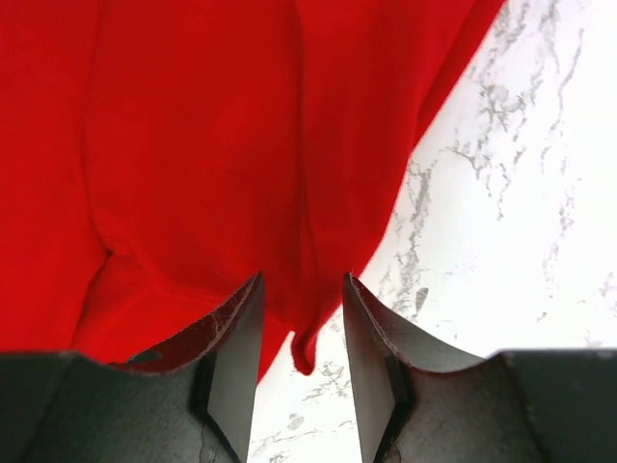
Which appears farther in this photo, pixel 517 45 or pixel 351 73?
pixel 517 45

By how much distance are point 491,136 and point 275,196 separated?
4.52 inches

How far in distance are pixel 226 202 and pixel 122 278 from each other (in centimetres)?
5.4

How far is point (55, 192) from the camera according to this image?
14.4 cm

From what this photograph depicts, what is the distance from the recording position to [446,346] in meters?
0.081

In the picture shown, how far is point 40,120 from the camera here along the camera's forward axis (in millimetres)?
134

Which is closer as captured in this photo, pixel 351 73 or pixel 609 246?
pixel 351 73

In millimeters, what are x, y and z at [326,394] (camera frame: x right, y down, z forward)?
(12, 96, 224)

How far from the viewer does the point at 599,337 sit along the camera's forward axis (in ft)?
0.865

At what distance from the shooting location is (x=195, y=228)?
0.155 meters

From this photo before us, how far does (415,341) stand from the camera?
0.083 meters

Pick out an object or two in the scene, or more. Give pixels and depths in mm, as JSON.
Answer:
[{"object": "red shirt", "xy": [193, 164], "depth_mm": 149}]

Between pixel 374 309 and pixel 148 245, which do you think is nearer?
pixel 374 309

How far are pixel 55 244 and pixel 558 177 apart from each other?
0.819 feet

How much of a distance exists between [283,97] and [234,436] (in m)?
0.118

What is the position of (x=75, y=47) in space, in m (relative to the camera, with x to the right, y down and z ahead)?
(-0.079, -0.063, 0.128)

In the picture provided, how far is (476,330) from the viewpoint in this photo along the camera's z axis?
23.4cm

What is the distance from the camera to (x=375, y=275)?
202 mm
